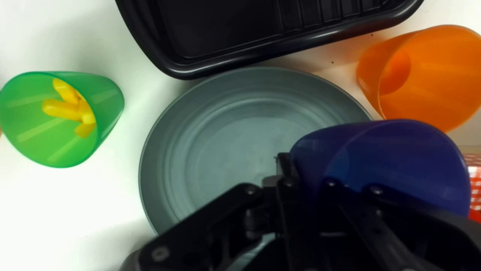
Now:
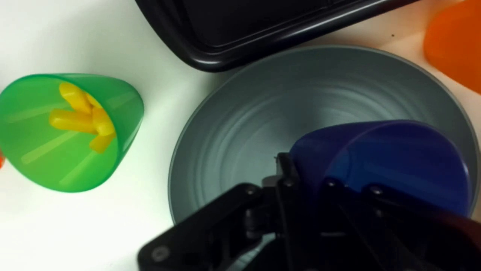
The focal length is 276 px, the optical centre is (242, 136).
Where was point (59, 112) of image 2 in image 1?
[51, 101]
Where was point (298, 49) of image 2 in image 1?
[250, 68]
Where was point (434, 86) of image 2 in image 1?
[357, 107]
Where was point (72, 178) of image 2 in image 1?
[58, 156]
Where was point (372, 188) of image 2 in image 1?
on the gripper
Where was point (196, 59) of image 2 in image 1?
[169, 68]
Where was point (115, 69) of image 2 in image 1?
[101, 67]
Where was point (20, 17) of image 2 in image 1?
[23, 17]
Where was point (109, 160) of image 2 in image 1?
[90, 144]
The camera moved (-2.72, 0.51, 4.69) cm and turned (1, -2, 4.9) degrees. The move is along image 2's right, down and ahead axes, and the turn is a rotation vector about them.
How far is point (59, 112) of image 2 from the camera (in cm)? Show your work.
Match in image 1: (51, 101)
Lens distortion: small
Corrected for the turn = (51, 101) rotated by (-1, 2, -4.9) degrees = (63, 122)
Parallax in y = 122 − 112 = 10 px
Pixels from centre = 122 − 136 = -14 px
Depth = (focal length × move down − pixels from centre × move ahead) ÷ parallax = (276 × 0.51 − (-14) × 4.69) ÷ 10 = (140.76 − (-65.66)) ÷ 10 = 206.42 ÷ 10 = 20.6 cm
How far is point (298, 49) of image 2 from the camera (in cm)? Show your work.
Match in image 1: (250, 68)
Lens distortion: small
Corrected for the turn = (250, 68) rotated by (-1, 2, -4.9) degrees = (254, 72)
Parallax in x = 254 − 298 = -44 px
Pixels from centre = 254 − 242 = 12 px
Depth = (focal length × move right − pixels from centre × move ahead) ÷ parallax = (276 × (-2.72) − 12 × 4.69) ÷ (-44) = (-750.72 − 56.28) ÷ (-44) = -807 ÷ (-44) = 18.3 cm
